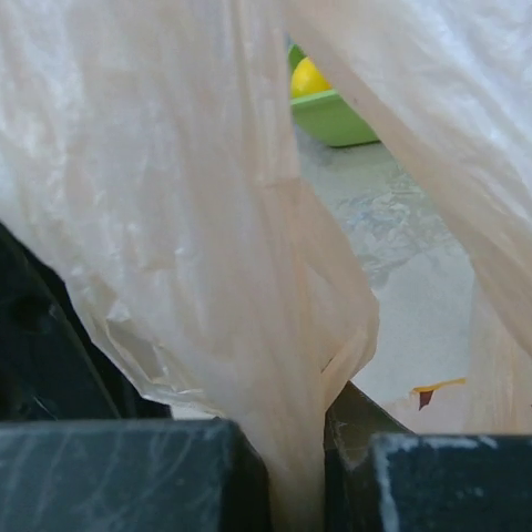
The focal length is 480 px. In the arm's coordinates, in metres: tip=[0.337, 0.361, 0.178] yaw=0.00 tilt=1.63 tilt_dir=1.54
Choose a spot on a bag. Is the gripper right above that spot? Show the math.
Bag: pixel (111, 102)
Where the gripper would land: (457, 523)
Offset right in the picture ≈ 0.017 m, after correcting for the viewing angle (in raw pixels, the point is left of the landing spot)
Offset up in the picture ≈ -0.021 m, after correcting for the viewing angle (in raw pixels, the point is above the landing spot)
Picture right, in the arm's axes = (cos(yaw), sin(yaw)) = (cos(0.00), sin(0.00)) = (1.000, 0.000)
Picture up, in the arm's axes = (-sin(yaw), cos(yaw)) = (0.000, 1.000)
Move = offset right × picture right + offset up × picture up = 0.017 × (1.000, 0.000) + (-0.021) × (0.000, 1.000) = (0.017, -0.021) m
New position = tip + move = (0.337, 0.361) + (0.017, -0.021) = (0.354, 0.340) m
Distance to move = √(0.017² + (-0.021)²) = 0.027 m
Lined up (within 0.02 m)? 0.027 ≥ 0.02, so no
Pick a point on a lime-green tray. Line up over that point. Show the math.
Lime-green tray: pixel (327, 119)
Where the gripper would land: (457, 523)
Offset right in the picture ≈ -0.028 m
Offset up in the picture ≈ 0.355 m
Picture right, in the arm's axes = (cos(yaw), sin(yaw)) = (cos(0.00), sin(0.00)) = (1.000, 0.000)
Picture up, in the arm's axes = (-sin(yaw), cos(yaw)) = (0.000, 1.000)
Move = offset right × picture right + offset up × picture up = -0.028 × (1.000, 0.000) + 0.355 × (0.000, 1.000) = (-0.028, 0.355) m
New position = tip + move = (0.337, 0.361) + (-0.028, 0.355) = (0.309, 0.716) m
Distance to move = √((-0.028)² + 0.355²) = 0.356 m
Lined up to begin with (within 0.02 m)? 0.356 ≥ 0.02, so no
